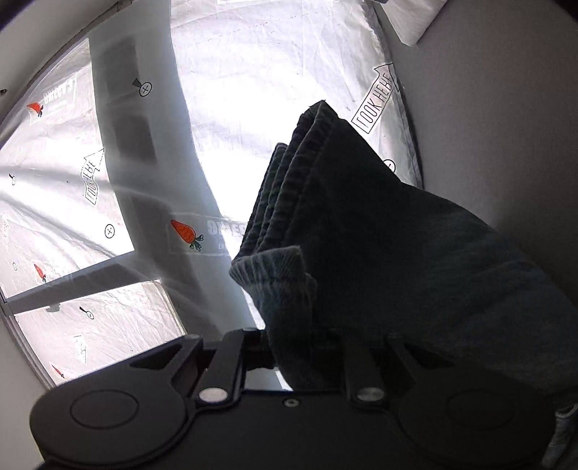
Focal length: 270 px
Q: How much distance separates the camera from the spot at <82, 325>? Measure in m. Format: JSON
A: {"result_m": 0.583}
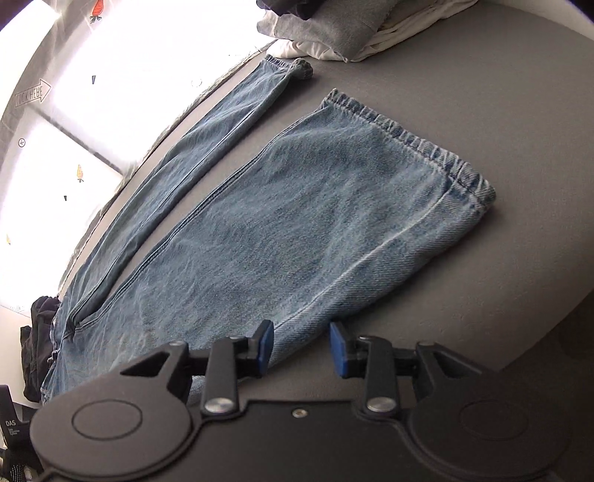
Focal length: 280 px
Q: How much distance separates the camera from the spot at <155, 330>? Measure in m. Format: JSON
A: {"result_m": 0.264}
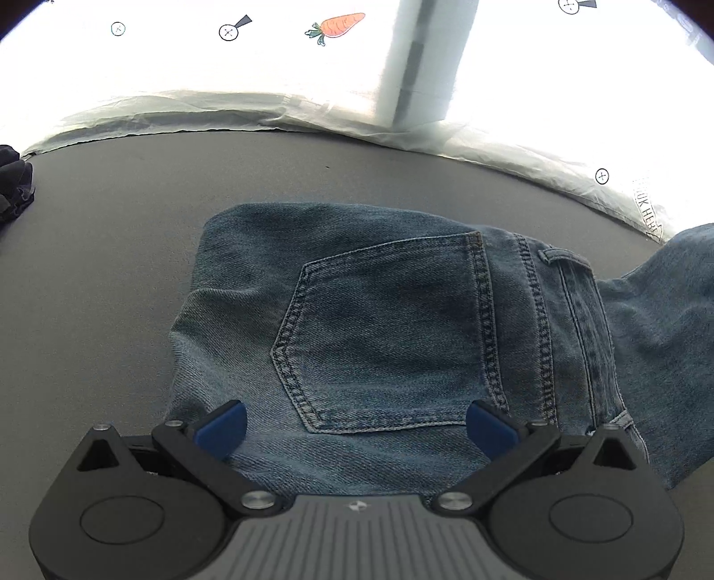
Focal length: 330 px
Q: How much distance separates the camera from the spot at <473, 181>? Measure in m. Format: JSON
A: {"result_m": 0.378}
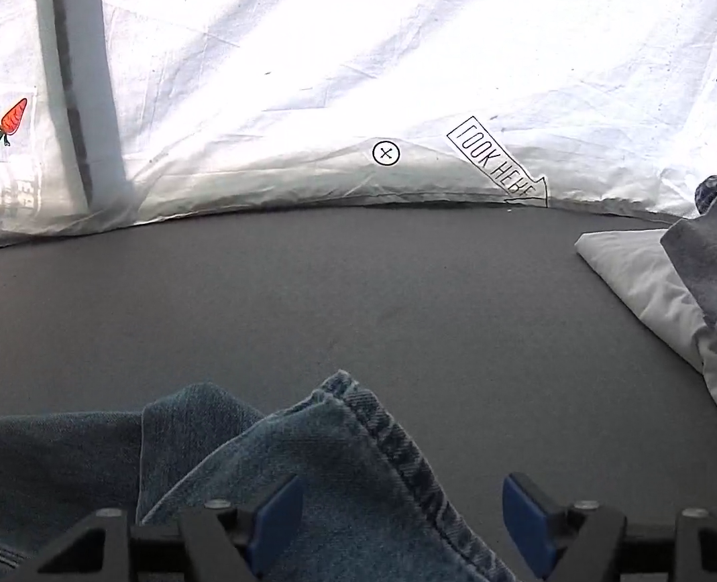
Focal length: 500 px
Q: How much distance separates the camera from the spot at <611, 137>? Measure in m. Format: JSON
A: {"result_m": 0.511}
